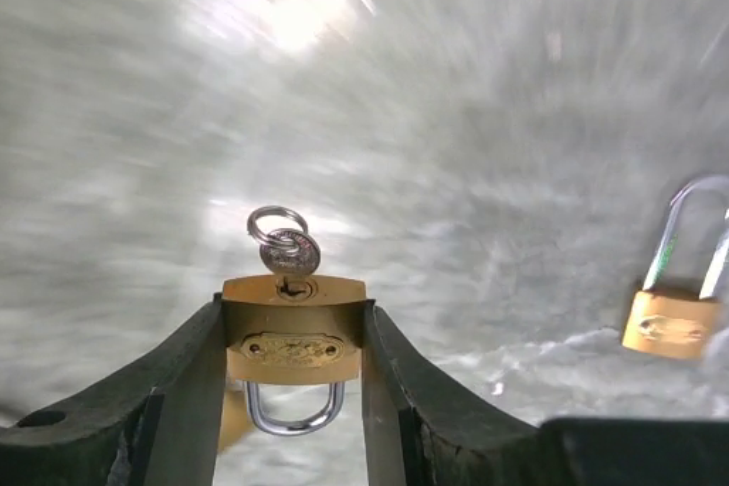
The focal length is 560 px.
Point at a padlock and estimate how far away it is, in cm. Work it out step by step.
Position in the image: (670, 320)
Edges: (662, 354), (712, 175)
Apparent size = √((712 - 662)² + (354 - 175)²) = 186 px
Real size ≈ 7.3 cm
Depth = focal length · real size / apparent size = 560 · 7.3 / 186 = 22.0 cm
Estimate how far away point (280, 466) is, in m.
0.320
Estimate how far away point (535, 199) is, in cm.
22.9
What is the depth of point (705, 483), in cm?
3.1
